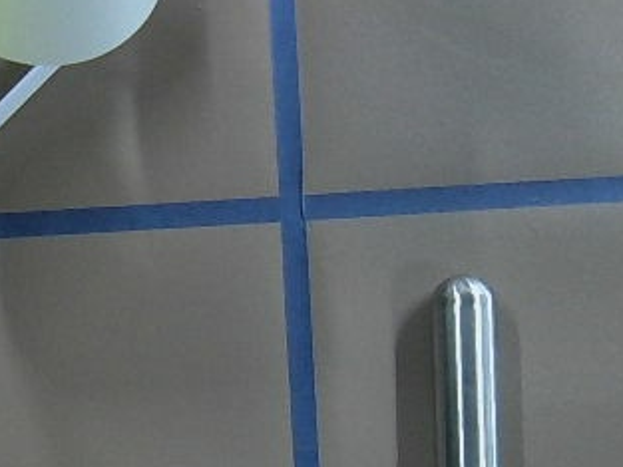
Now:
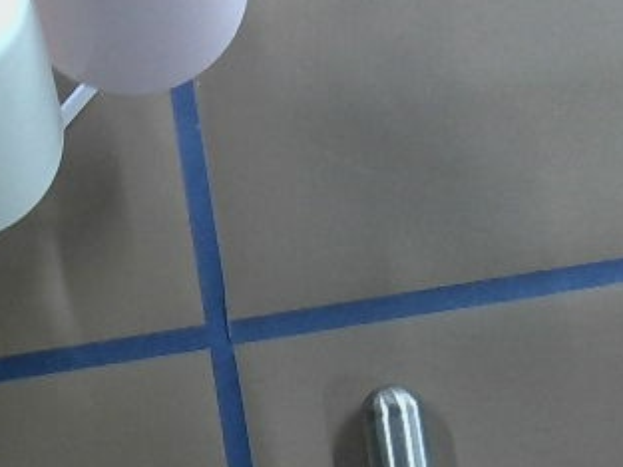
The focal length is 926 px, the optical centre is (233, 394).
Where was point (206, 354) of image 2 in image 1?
[276, 227]
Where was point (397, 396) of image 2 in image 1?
[471, 286]
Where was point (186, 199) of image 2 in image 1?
[271, 63]
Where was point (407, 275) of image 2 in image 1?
[492, 165]
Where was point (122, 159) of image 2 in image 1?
[209, 14]
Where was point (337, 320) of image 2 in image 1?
[415, 205]
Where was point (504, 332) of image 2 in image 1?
[585, 234]
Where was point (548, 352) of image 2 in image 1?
out of view
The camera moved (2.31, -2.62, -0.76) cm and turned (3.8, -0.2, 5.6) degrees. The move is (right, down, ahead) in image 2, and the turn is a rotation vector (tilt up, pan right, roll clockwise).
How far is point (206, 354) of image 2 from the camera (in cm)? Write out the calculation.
Match in image 1: (276, 227)
Lens distortion: small
With the camera's turn undone = (276, 227) rotated by (-3.8, 0.2, -5.6) degrees = (265, 286)
Parallax in y = 286 - 354 = -68 px
Pixels from centre = 286 - 394 = -108 px
Depth = (focal length * move down - pixels from centre * move ahead) / parallax = (926 * (-2.62) - (-108) * (-0.76)) / (-68) = (-2426.12 - 82.08) / (-68) = -2508.2 / (-68) = 36.9 cm
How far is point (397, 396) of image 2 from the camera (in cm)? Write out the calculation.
Match in image 1: (471, 286)
Lens distortion: small
With the camera's turn undone = (471, 286) rotated by (-3.8, 0.2, -5.6) degrees = (464, 325)
Parallax in y = 325 - 396 = -71 px
Pixels from centre = 325 - 394 = -69 px
Depth = (focal length * move down - pixels from centre * move ahead) / parallax = (926 * (-2.62) - (-69) * (-0.76)) / (-71) = (-2426.12 - 52.44) / (-71) = -2478.56 / (-71) = 34.9 cm
